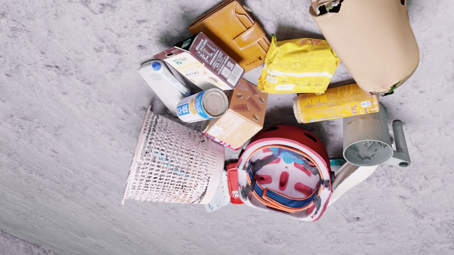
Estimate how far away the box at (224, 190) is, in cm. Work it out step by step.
Edges: (237, 162), (207, 211)
True span ≈ 16.3 cm
Span in pixels = √((237 - 207)² + (211 - 162)²) = 57 px
Focal length ≈ 330 px
Distance = focal length × true span / span in pixels = 330 × 16.3 / 57 = 94.4 cm
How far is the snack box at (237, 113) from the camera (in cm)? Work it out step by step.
Edges: (260, 90), (218, 143)
True span ≈ 13.4 cm
Span in pixels = √((260 - 218)² + (143 - 90)²) = 68 px
Distance = focal length × true span / span in pixels = 330 × 13.4 / 68 = 65.0 cm
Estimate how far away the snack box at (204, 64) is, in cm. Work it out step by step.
Edges: (172, 46), (235, 88)
True span ≈ 13.2 cm
Span in pixels = √((235 - 172)² + (88 - 46)²) = 76 px
Distance = focal length × true span / span in pixels = 330 × 13.2 / 76 = 57.3 cm
